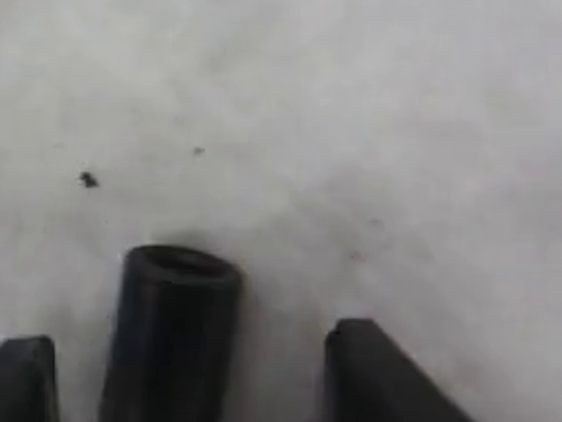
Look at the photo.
### How far away from the viewer does the point at column 272, row 264 sit? Tell me briefly.
15.3 cm from the camera.

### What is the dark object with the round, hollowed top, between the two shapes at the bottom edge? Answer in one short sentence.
It is a black hollow cylinder, like a tube or sleeve.

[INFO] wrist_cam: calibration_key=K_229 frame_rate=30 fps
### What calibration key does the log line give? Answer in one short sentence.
The calibration key is K_229.

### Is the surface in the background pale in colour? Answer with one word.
Yes

### Would the point at column 537, row 126 be more than 35 cm from the camera in this shot?
no

### Find the depth of the point at column 276, row 122. Tell me briefly.
Around 14.9 cm.

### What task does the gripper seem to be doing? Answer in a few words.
Grasping or placing a black tube

### Report the point-to-point distance between the black sleeve at column 166, row 374 and the point at column 537, row 126. Answer in a sentence.
I'd say 6.7 cm.

